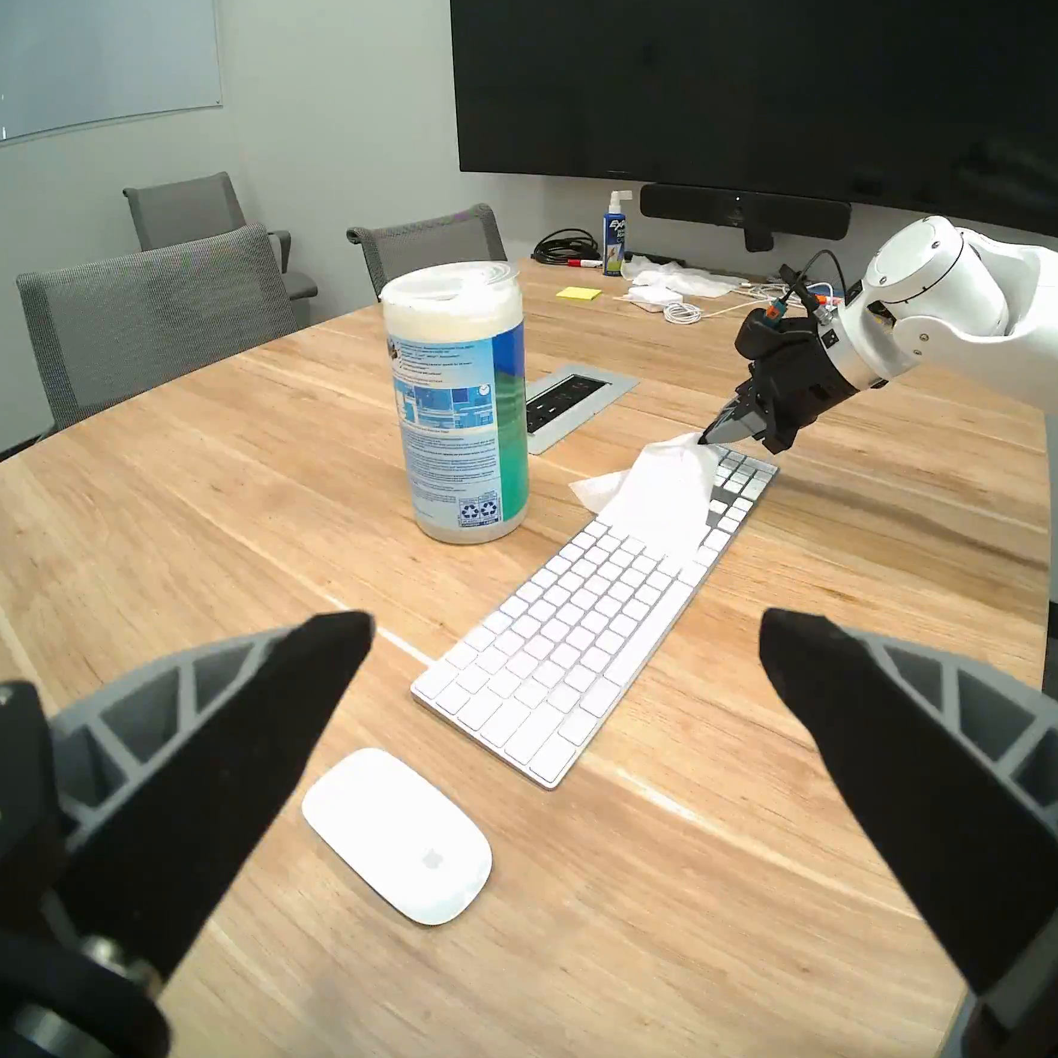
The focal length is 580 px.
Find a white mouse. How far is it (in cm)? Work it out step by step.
Pixel: (390, 826)
Opposite edges: (360, 876), (440, 791)
Apparent size = sqrt((440 - 360)^2 + (876 - 791)^2) = 117 px
Actual size: about 5.7 cm
Distance from the camera = focal length * actual size / apparent size = 580 * 5.7 / 117 = 28.3 cm
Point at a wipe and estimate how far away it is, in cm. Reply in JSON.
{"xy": [652, 503], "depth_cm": 54.6}
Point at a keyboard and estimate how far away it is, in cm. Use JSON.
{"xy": [545, 669], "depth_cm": 38.3}
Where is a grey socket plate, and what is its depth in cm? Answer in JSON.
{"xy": [620, 383], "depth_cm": 81.0}
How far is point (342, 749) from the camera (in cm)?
33.6
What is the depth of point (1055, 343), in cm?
35.2
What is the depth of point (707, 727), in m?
0.354
